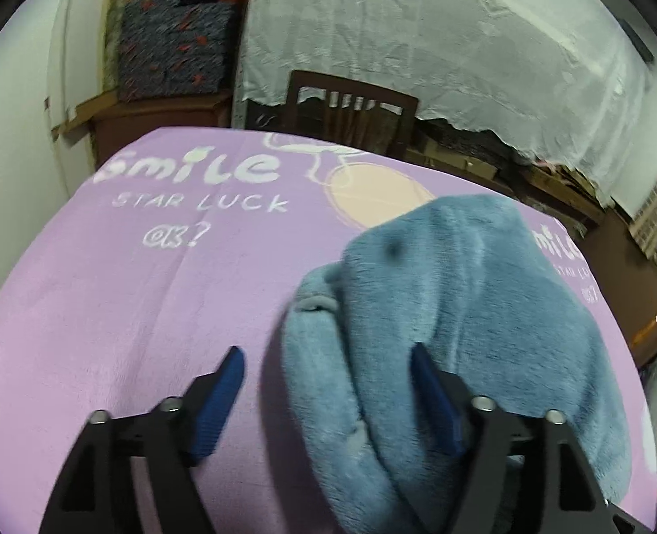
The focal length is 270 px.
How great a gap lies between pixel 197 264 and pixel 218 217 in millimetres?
59

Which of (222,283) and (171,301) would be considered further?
(222,283)

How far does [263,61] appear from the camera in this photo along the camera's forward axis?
644 mm

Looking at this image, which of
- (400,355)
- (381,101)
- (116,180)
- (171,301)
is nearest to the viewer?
(400,355)

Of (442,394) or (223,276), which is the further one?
(223,276)

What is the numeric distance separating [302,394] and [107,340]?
5.25 inches

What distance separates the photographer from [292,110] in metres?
0.565

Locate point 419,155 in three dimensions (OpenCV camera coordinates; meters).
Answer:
(0.351, -0.436, 0.956)

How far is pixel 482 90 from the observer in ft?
2.306

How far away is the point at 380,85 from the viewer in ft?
2.350

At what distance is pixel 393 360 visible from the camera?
0.095 metres

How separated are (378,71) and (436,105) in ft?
0.760

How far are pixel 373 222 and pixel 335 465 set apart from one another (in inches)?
9.15

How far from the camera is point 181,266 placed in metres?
0.181

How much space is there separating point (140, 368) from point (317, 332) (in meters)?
0.109

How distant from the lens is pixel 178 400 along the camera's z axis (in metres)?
0.067

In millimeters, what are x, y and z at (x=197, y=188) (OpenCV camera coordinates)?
(-135, -83, 251)

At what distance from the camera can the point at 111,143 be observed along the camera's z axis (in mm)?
763

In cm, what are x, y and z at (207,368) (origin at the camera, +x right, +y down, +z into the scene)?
(-6.8, 5.6, 13.6)

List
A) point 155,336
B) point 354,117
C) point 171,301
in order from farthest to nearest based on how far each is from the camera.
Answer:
point 354,117 > point 171,301 > point 155,336

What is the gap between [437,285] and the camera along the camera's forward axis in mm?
114

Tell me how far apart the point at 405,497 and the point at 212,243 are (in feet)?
0.680
